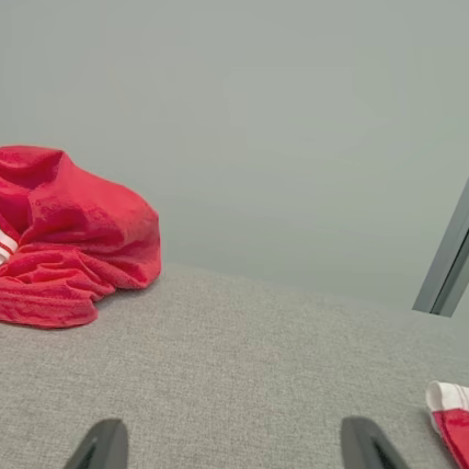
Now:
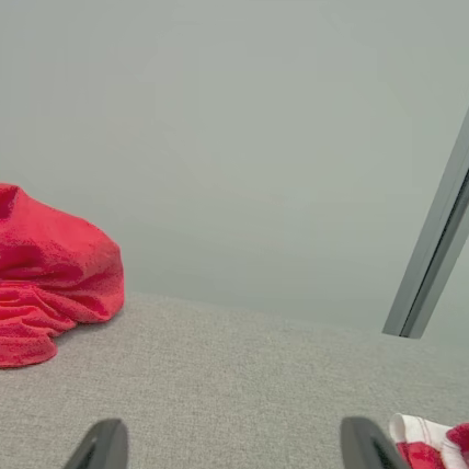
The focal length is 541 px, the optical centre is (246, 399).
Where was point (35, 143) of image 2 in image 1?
[70, 115]
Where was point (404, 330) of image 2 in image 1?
[436, 307]
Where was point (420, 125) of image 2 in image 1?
[457, 101]
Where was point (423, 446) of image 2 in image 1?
[461, 412]
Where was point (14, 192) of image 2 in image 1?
[59, 156]
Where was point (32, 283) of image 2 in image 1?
[75, 247]
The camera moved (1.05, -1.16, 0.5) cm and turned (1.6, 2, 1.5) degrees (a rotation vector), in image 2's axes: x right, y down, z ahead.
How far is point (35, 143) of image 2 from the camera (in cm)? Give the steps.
Same point in image 1: (70, 115)
Lens distortion: too large to triangulate
Estimated depth ≈ 64.3 cm
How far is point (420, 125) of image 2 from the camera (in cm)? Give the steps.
Same point in image 1: (457, 101)
Lens distortion: too large to triangulate
Estimated depth ≈ 64.3 cm
